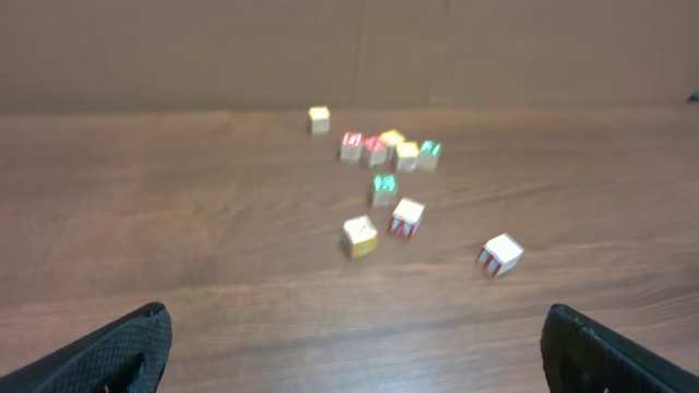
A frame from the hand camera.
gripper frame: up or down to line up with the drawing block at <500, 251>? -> down
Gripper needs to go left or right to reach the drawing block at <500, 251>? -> right
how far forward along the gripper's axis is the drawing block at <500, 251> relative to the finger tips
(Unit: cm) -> 26.3 cm
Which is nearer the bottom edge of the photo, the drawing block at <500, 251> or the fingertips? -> the fingertips
